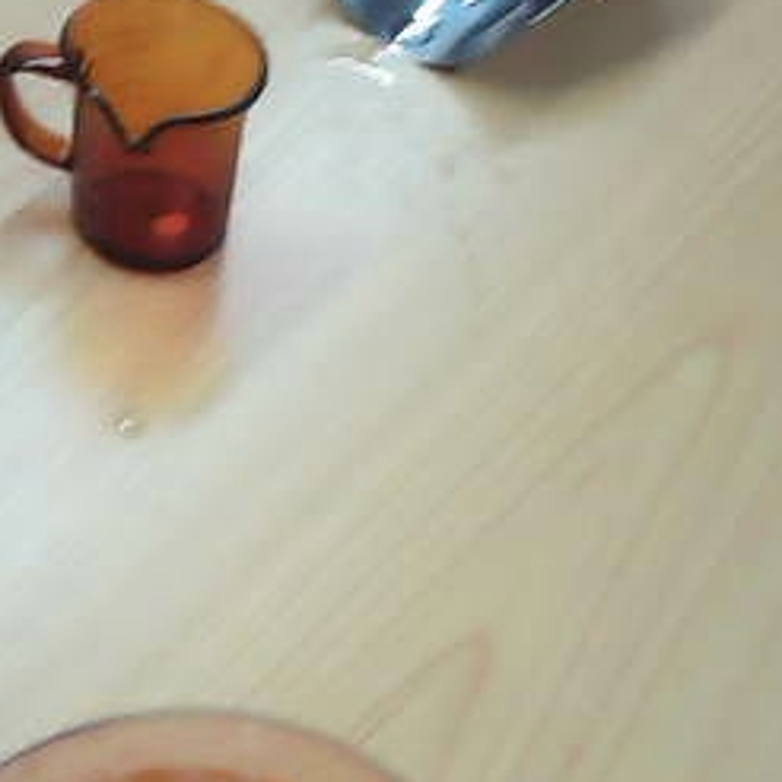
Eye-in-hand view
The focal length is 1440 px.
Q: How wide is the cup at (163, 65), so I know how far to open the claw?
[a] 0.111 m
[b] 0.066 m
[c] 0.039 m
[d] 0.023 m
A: b
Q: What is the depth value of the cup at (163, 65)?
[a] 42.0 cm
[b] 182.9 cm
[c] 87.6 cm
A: a
